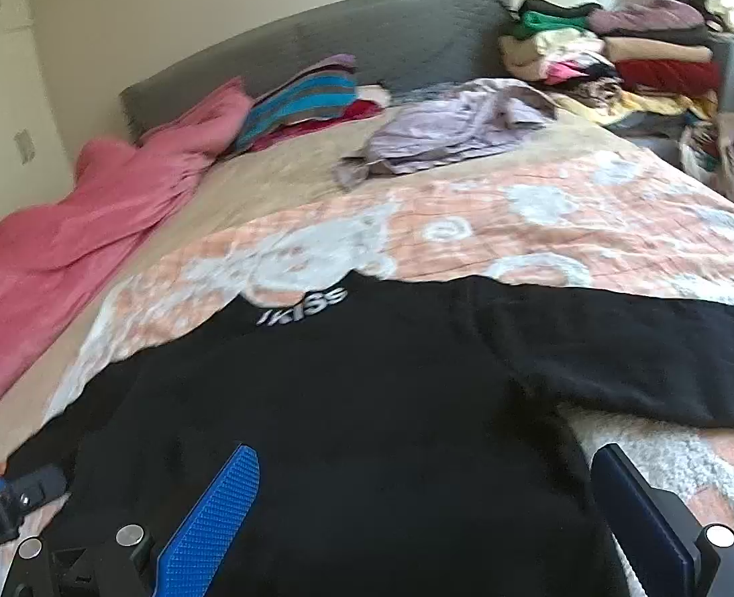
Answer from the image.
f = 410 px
Which object lies further away from the lens, the surface at [533, 428] or the surface at [280, 89]? Format: JSON
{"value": "surface at [280, 89]"}
In this picture, how far from the camera is the surface at [148, 33]? In m, please. Format: JSON
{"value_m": 1.84}
What's the distance from my viewpoint to the surface at [373, 80]? In m, please. Format: JSON
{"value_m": 1.81}
Where along the depth axis is the surface at [153, 336], counting from the camera? In m, please. Format: JSON
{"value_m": 0.48}
